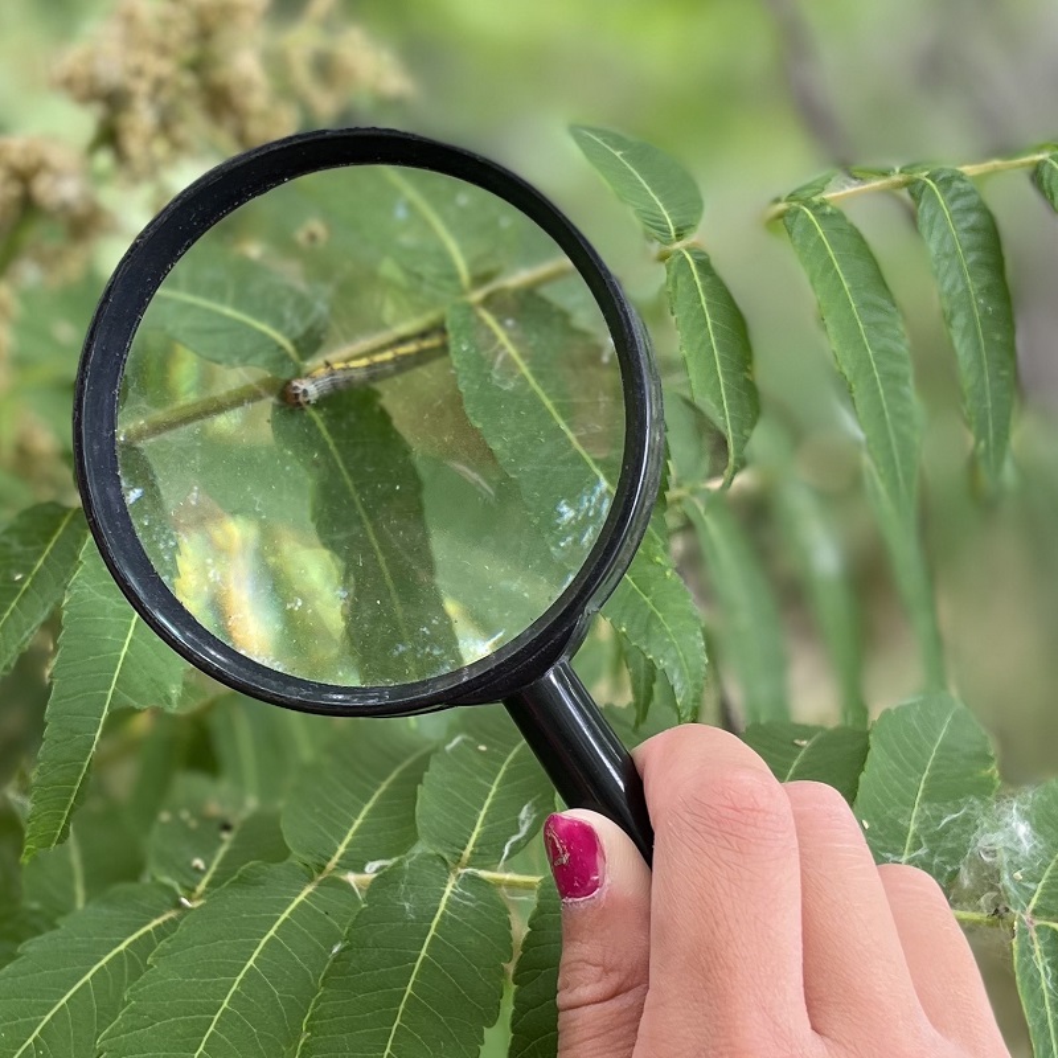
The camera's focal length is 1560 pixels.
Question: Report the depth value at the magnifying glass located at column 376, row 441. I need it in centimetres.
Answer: about 22.8 cm

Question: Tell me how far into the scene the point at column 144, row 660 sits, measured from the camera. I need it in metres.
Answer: about 0.218 m

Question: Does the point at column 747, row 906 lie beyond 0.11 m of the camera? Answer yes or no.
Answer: yes

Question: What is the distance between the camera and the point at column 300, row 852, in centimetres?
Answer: about 22.8 cm

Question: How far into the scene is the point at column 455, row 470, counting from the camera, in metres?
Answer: about 0.218 m

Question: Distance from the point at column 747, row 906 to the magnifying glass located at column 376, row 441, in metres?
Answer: about 0.087 m

